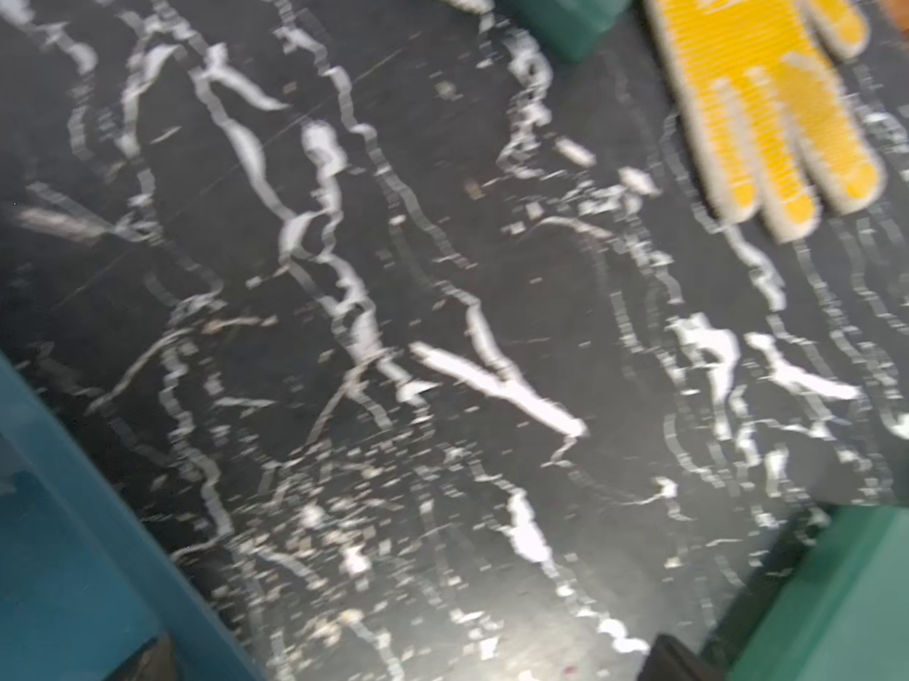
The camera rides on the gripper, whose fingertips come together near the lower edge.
### You're trying to reach the yellow glove @ <759, 91>. Move left or right?
a) right b) left
a) right

### To aim at the yellow glove @ <759, 91>, must I shift up or down in what my camera sees?
a) up b) down
a) up

